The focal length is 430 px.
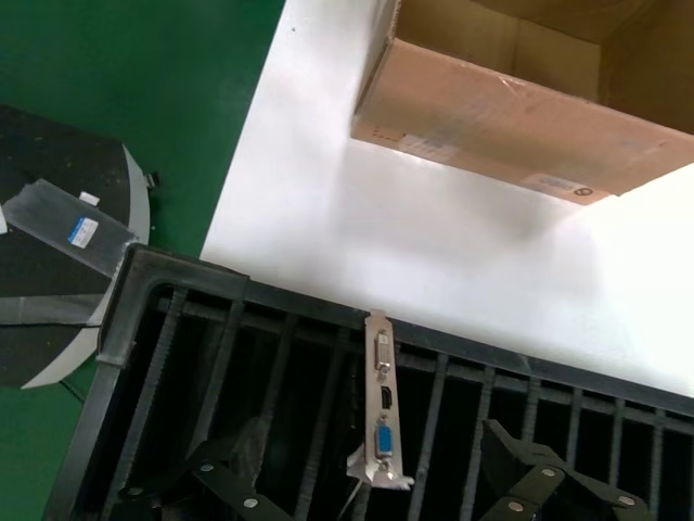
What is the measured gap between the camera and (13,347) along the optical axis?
73.9 centimetres

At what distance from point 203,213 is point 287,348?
874 millimetres

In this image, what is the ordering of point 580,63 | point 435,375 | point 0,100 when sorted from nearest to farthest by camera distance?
point 435,375, point 580,63, point 0,100

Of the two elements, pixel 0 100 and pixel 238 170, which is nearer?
pixel 238 170

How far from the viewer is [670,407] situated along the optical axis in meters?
0.329

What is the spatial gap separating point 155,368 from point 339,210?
0.245m

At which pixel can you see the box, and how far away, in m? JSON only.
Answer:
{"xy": [510, 109], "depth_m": 0.358}

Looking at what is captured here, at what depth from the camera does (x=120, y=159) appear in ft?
2.747

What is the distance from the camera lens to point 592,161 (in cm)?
41.0

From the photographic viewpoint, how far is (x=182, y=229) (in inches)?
41.69

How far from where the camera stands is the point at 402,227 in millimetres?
457

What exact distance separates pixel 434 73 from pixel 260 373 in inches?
10.43

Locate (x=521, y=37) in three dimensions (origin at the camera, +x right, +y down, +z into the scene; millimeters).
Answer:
(217, -285, 532)

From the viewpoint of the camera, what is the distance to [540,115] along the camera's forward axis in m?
0.358

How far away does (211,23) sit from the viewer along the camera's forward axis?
1171 mm

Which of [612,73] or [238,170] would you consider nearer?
[238,170]

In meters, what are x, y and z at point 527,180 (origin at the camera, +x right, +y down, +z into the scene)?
(0.201, -0.093, 0.478)

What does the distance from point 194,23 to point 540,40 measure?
38.95 inches
